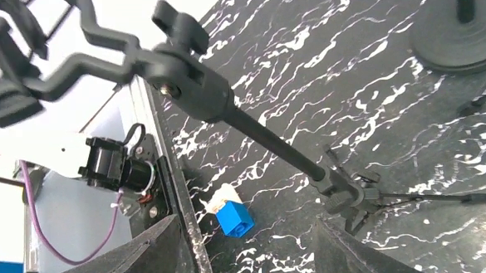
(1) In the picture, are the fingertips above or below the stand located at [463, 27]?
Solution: below
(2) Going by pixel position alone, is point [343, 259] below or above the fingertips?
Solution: below
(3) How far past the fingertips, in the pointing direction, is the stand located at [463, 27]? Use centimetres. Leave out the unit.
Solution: 26.9
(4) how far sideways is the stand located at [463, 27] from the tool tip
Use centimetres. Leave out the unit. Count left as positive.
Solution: -23.2
